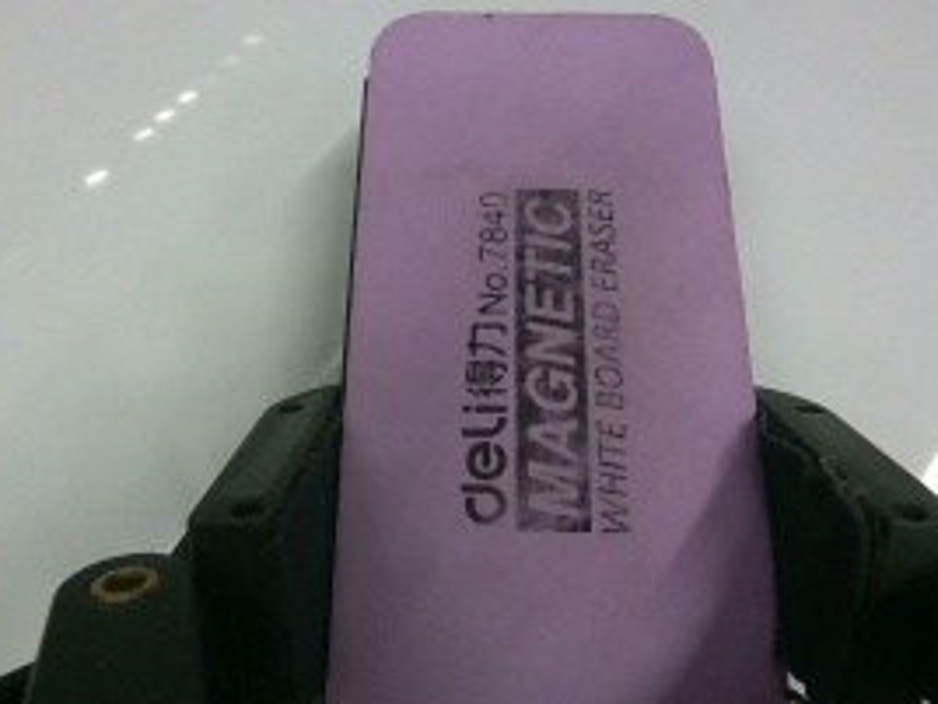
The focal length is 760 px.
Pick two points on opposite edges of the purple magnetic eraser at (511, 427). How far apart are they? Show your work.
Physical size ≈ 4.6 cm
Edge pixels: (344, 427), (754, 427)
Size in pixels = 754 - 344 = 410 px
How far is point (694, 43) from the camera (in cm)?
10.2
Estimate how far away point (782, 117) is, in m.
0.15
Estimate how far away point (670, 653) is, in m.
0.08
